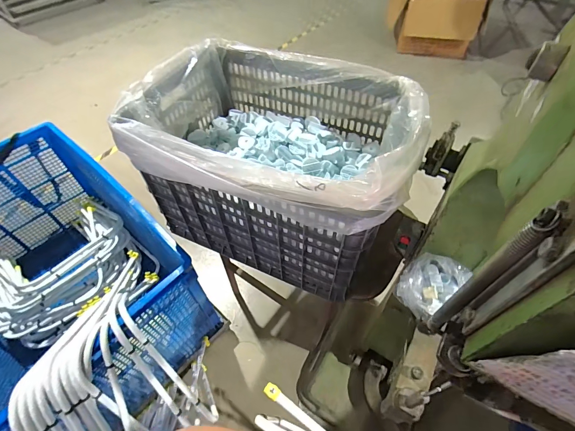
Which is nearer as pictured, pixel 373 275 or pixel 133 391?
pixel 373 275

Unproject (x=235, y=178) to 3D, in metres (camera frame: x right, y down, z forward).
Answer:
(-0.091, -0.065, 0.541)

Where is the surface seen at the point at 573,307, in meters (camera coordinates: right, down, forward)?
(0.116, 0.037, 0.125)

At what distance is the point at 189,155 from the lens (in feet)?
1.927

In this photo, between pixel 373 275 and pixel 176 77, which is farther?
pixel 373 275

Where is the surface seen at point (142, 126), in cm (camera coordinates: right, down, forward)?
(-30.7, -18.8, 65.9)

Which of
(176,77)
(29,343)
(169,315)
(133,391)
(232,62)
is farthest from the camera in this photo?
(29,343)

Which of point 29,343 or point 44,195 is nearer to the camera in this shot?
point 29,343

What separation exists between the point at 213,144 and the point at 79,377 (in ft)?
2.306

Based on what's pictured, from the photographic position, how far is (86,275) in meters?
1.366

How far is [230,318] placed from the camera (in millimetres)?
1494

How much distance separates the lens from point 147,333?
37.56 inches

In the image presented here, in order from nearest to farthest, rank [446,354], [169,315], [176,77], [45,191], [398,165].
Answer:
[446,354], [398,165], [176,77], [169,315], [45,191]

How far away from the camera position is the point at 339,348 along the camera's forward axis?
1.303m

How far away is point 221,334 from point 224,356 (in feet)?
0.326

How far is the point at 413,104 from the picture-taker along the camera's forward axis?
2.189 feet

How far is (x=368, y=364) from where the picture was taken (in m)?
1.199

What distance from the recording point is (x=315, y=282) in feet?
2.681

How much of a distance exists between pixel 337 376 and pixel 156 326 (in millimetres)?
747

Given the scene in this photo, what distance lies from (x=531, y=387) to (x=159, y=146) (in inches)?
24.50

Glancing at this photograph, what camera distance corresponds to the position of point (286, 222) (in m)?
0.636

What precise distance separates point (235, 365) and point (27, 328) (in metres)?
0.851

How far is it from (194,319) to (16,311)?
72.3 cm
